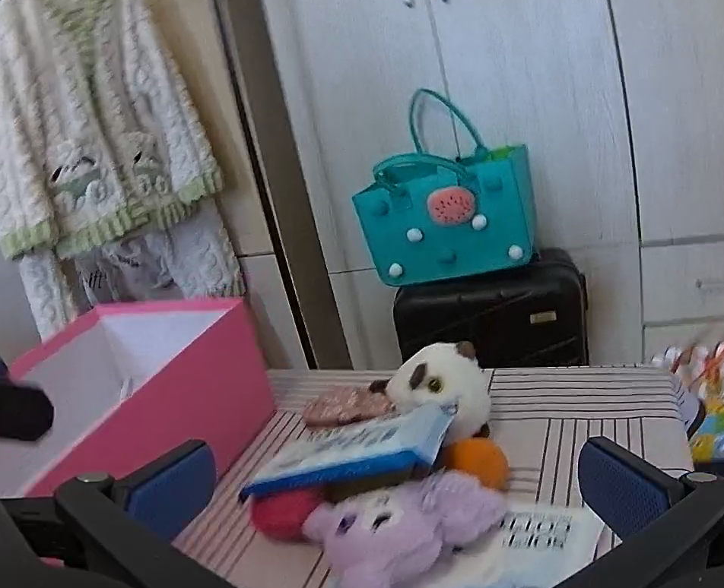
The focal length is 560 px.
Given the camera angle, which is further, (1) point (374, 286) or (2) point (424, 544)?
(1) point (374, 286)

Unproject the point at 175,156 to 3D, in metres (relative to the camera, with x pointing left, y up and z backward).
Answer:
(0.444, 0.326, -1.270)

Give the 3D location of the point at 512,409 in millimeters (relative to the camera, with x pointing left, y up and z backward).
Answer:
(-120, -92, -434)

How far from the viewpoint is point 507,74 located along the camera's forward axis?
40.77 inches

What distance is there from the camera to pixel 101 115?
1.14 meters

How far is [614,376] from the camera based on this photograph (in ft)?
1.45

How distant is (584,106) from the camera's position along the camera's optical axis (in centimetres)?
101.3

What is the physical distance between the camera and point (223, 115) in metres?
1.37

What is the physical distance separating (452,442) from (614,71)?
89.8cm

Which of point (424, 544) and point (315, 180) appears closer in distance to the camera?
point (424, 544)

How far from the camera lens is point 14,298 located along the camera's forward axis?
154.5 centimetres

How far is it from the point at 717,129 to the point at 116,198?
1256mm

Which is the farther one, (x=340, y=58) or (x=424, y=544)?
(x=340, y=58)

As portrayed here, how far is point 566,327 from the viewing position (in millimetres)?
975

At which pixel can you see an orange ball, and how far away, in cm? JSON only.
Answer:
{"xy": [477, 459], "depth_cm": 34.3}

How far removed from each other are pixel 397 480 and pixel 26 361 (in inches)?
14.96

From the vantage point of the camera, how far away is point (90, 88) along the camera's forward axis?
3.661 feet

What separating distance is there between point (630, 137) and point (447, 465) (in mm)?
914
